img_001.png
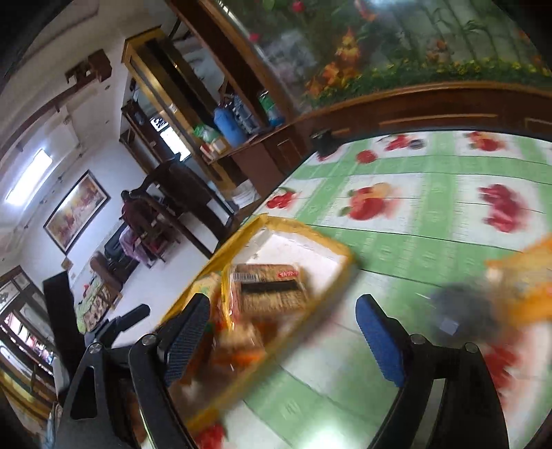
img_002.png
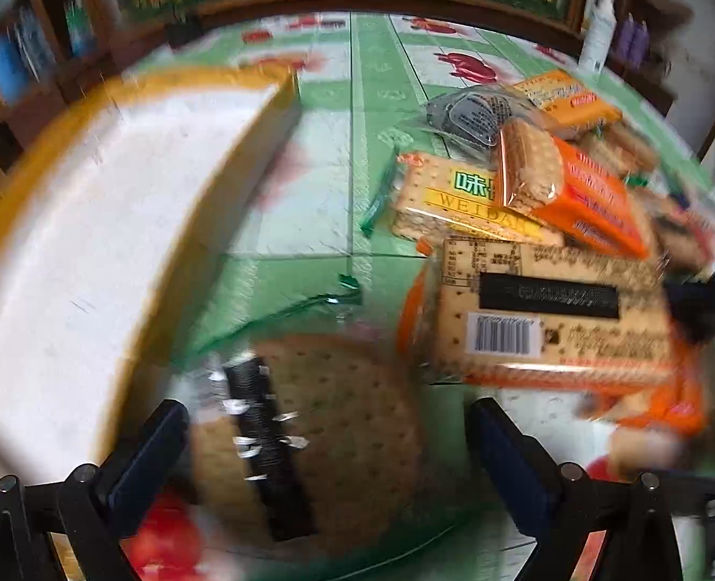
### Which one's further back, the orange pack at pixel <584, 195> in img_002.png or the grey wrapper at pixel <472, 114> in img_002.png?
the grey wrapper

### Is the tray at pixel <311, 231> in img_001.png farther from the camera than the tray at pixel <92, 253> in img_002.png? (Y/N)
Y

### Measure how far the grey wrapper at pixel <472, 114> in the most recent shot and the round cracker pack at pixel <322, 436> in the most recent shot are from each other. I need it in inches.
roughly 7.0in

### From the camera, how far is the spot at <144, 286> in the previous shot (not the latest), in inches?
roughly 108.2in

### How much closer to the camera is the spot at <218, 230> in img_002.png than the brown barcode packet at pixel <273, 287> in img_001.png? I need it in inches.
2.9in

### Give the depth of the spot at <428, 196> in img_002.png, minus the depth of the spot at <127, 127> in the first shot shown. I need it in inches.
-121.9in

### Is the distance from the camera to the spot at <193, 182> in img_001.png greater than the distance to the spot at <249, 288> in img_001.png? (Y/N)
Y

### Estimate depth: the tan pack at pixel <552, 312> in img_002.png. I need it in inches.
roughly 3.9in

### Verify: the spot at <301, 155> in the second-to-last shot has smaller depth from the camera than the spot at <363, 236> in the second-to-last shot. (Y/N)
N

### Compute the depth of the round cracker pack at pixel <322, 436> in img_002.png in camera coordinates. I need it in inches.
roughly 3.7in

